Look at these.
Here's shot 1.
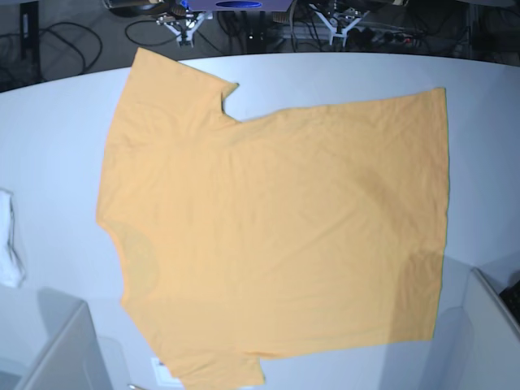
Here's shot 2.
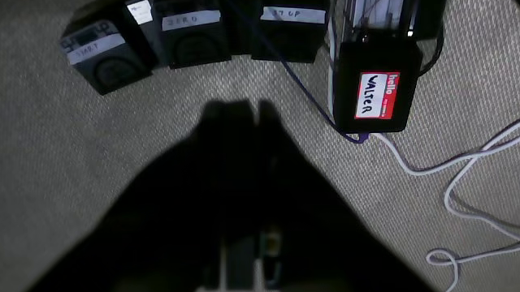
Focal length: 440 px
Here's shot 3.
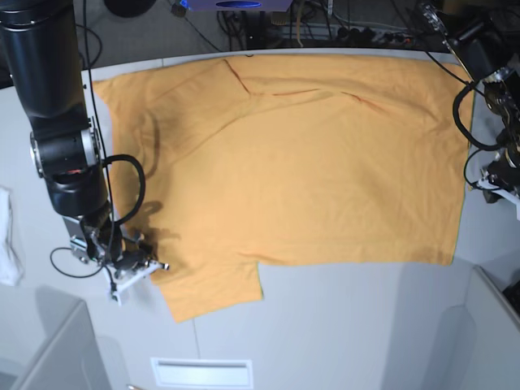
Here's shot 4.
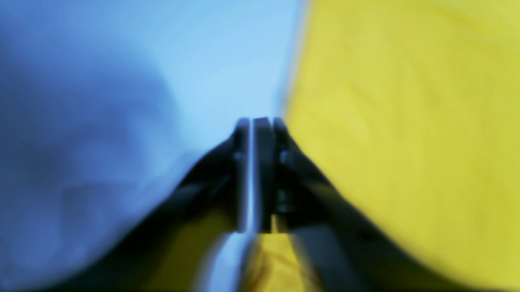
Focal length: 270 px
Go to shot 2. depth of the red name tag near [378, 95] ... 24 in.
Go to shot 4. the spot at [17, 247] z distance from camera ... 7 in.
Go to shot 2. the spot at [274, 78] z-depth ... 28 in.
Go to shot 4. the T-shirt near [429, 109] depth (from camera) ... 8 in.
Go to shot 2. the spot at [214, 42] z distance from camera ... 24 in.
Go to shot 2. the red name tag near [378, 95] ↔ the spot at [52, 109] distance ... 21 in.
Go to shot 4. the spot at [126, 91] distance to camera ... 8 in.
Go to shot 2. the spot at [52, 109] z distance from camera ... 29 in.
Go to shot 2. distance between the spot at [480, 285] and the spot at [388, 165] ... 19 in.
